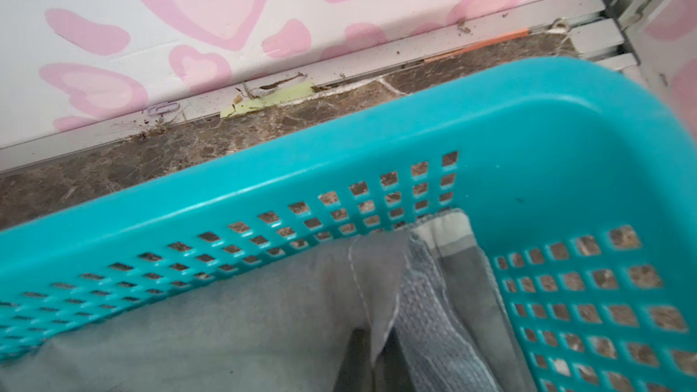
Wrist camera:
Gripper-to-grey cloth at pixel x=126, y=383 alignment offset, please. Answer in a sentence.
The end effector points straight at the grey cloth at pixel x=126, y=383 after shifting 11.4 cm to the left and 5.7 cm down.

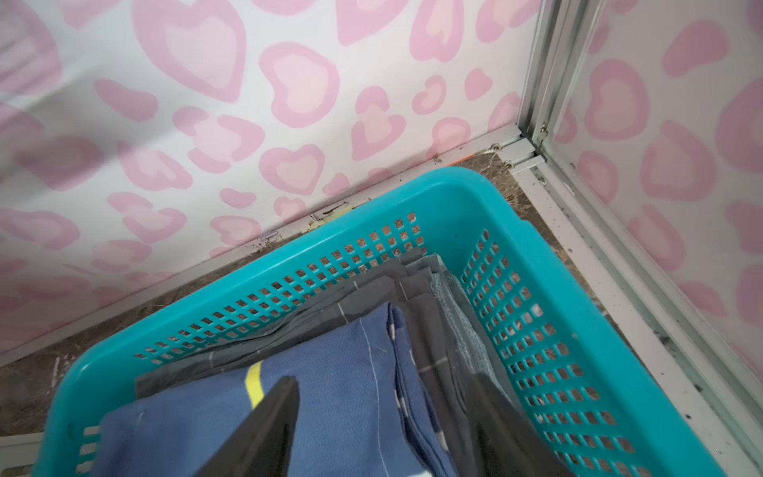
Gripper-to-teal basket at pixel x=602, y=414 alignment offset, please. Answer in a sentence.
The end effector points straight at the teal basket after shifting 11.5 cm to the right and 4.9 cm down.

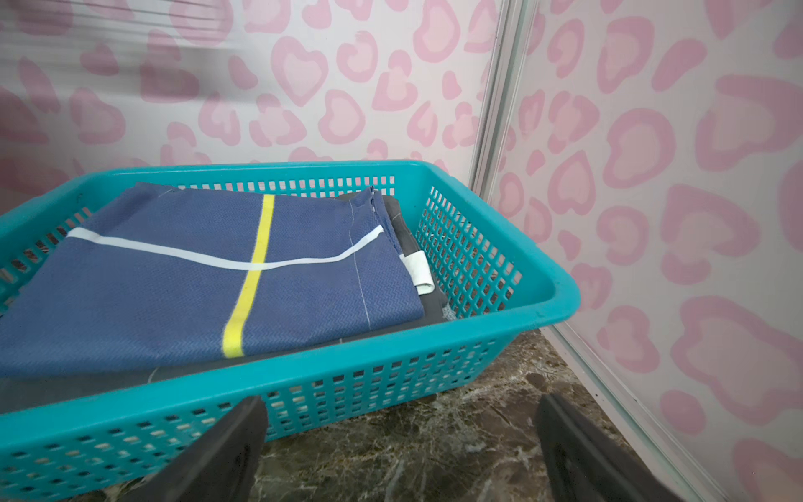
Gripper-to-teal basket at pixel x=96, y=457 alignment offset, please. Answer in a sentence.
The end effector points straight at the teal basket after shifting 14.4 cm to the left and 5.3 cm down.

